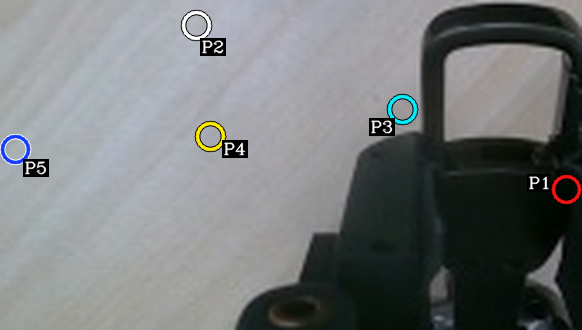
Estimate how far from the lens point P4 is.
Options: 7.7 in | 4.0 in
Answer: 7.7 in
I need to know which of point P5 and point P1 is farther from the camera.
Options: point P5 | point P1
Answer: point P5
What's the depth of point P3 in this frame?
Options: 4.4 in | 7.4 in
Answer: 7.4 in
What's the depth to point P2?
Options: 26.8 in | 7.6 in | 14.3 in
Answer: 7.6 in
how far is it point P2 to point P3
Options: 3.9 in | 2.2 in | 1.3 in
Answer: 2.2 in
